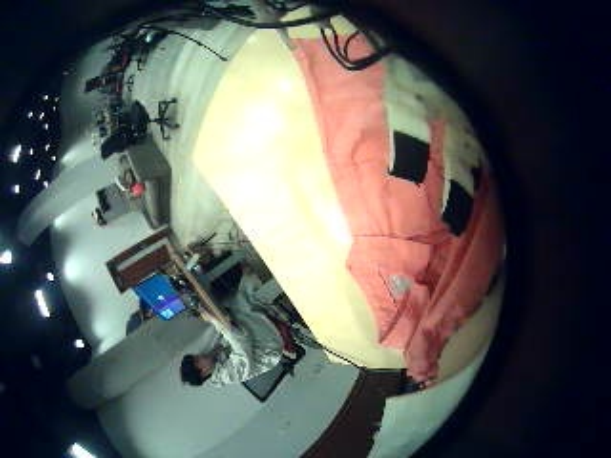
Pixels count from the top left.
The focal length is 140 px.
range offset the spot at pixel (270, 355) behind the spot at pixel (245, 231) - 64.1 cm
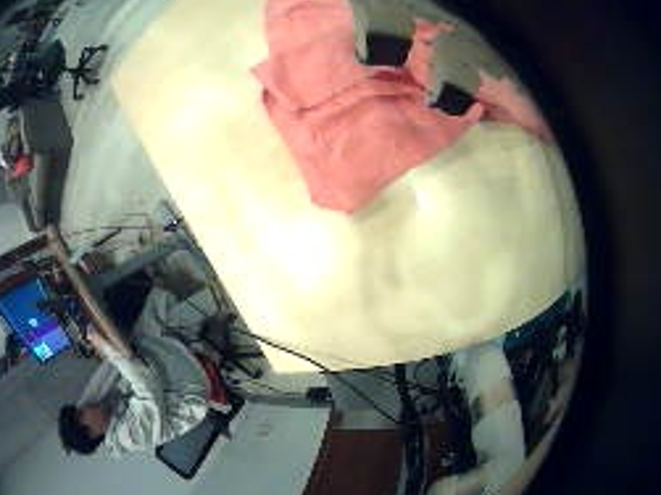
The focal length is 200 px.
range offset the spot at pixel (272, 417) behind the spot at pixel (159, 304) - 59.9 cm
